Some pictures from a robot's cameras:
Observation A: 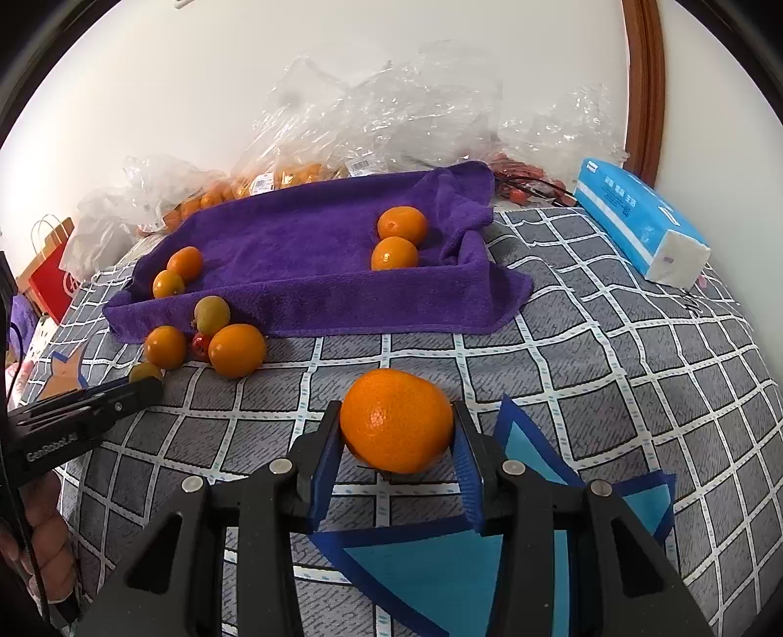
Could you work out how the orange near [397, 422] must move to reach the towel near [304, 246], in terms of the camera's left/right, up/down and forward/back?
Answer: 0.087m to the left, 0.110m up, 0.170m forward
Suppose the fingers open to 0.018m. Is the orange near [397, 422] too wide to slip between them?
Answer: Yes
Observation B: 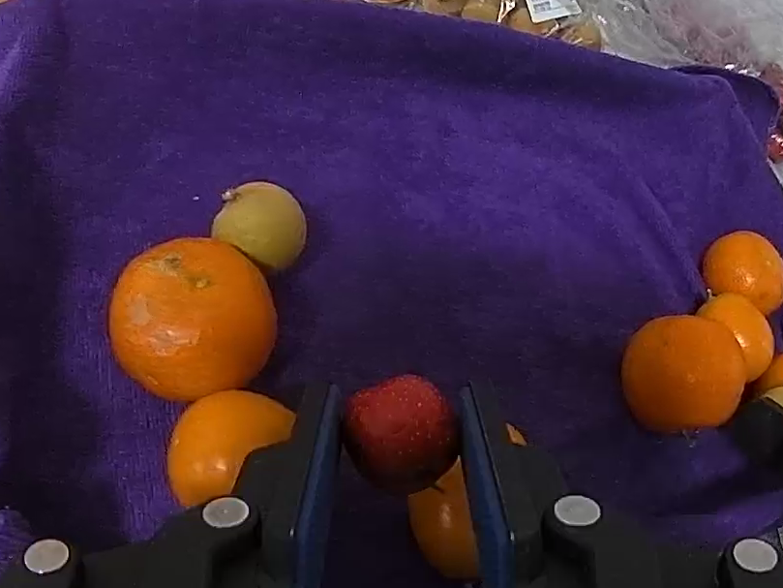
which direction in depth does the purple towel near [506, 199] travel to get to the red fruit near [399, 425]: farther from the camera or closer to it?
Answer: Closer
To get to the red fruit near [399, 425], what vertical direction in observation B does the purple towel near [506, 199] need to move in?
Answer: Down
